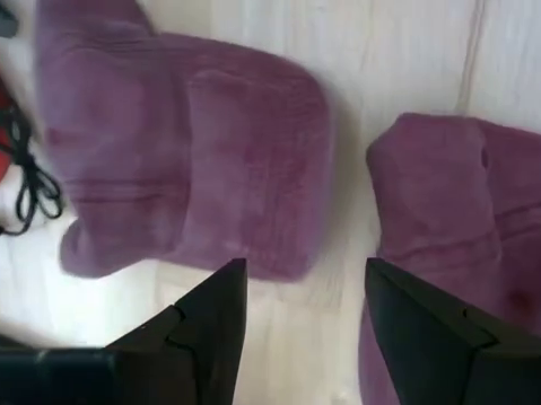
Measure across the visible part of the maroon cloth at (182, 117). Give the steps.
Actual span ~ 14.4 cm
Edge pixels: (181, 263), (184, 36)
Span in the image = sqrt((184 - 181)**2 + (263 - 36)**2) = 227 px
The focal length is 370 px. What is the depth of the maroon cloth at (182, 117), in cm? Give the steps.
Distance = focal length * actual span / span in the image = 370 * 14.4 / 227 = 23.5 cm
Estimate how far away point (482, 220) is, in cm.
17.8
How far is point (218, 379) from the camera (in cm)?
7.3
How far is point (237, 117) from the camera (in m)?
0.207
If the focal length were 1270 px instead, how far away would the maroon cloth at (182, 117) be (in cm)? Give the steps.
Distance = focal length * actual span / span in the image = 1270 * 14.4 / 227 = 80.6 cm
